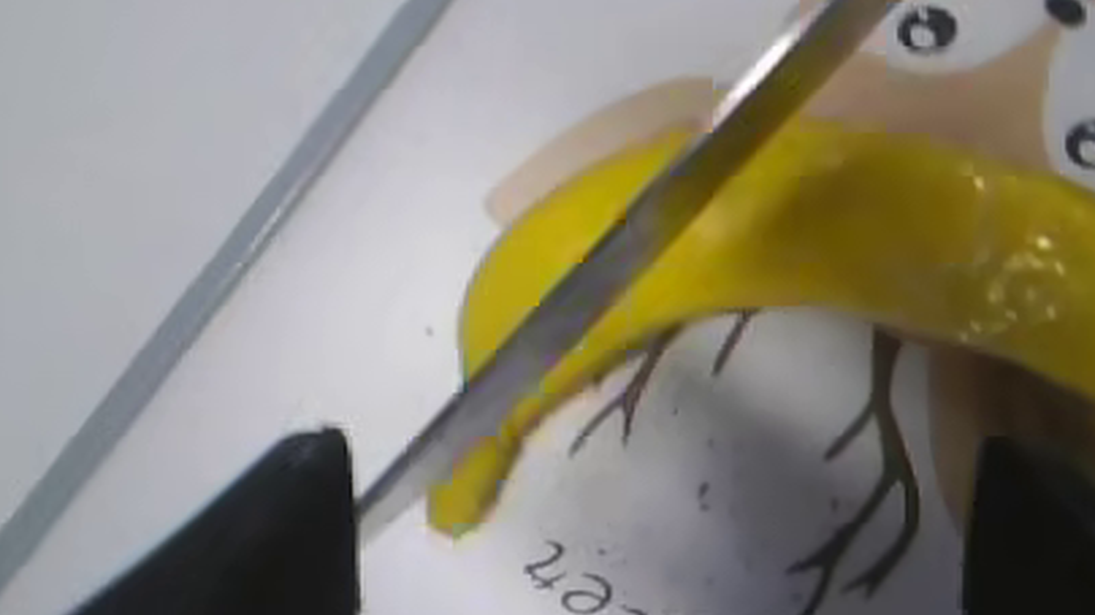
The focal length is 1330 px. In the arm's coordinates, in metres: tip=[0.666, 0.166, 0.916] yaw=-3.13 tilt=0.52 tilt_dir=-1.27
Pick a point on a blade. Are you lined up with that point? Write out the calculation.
Blade: pixel (784, 77)
Where the gripper would land: (761, 447)
Offset right in the image ≈ 0.005 m
Offset up in the image ≈ 0.073 m
Image right, in the arm's axes = (cos(yaw), sin(yaw)) = (cos(-3.13), sin(-3.13)) = (-1.000, -0.012)
Image up, in the arm's axes = (-sin(yaw), cos(yaw)) = (0.012, -1.000)
Move = offset right × image right + offset up × image up = 0.005 × (-1.000, -0.012) + 0.073 × (0.012, -1.000) = (-0.004, -0.073) m
Goal = tip + move = (0.666, 0.166) + (-0.004, -0.073) = (0.662, 0.093) m
Length of the move = √((-0.004)² + (-0.073)²) = 0.073 m
Lined up (within 0.02 m)? 0.073 ≥ 0.02, so no
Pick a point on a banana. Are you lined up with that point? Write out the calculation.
Banana: pixel (901, 231)
Where the gripper would land: (761, 447)
Offset right in the image ≈ 0.026 m
Offset up in the image ≈ 0.040 m
Image right, in the arm's axes = (cos(yaw), sin(yaw)) = (cos(-3.13), sin(-3.13)) = (-1.000, -0.012)
Image up, in the arm's axes = (-sin(yaw), cos(yaw)) = (0.012, -1.000)
Move = offset right × image right + offset up × image up = 0.026 × (-1.000, -0.012) + 0.040 × (0.012, -1.000) = (-0.026, -0.040) m
Goal = tip + move = (0.666, 0.166) + (-0.026, -0.040) = (0.640, 0.126) m
Length of the move = √((-0.026)² + (-0.040)²) = 0.048 m
Lined up (within 0.02 m)? 0.048 ≥ 0.02, so no
